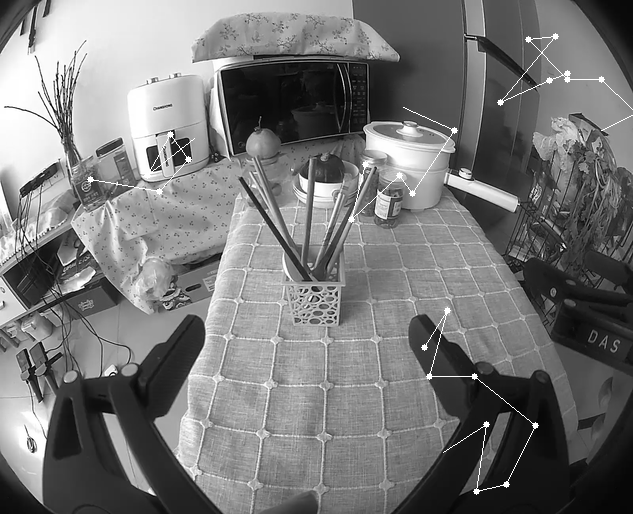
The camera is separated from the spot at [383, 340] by 319 mm.
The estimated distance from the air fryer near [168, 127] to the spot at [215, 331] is 525 mm.
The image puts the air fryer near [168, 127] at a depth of 507 mm.
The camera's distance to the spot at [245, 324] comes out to 353 mm.
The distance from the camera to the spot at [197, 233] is 698 mm.
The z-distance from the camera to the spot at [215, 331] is 341 mm.
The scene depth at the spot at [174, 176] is 596 mm.
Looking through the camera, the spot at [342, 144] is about 762 mm away.
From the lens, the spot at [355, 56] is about 527 mm away.
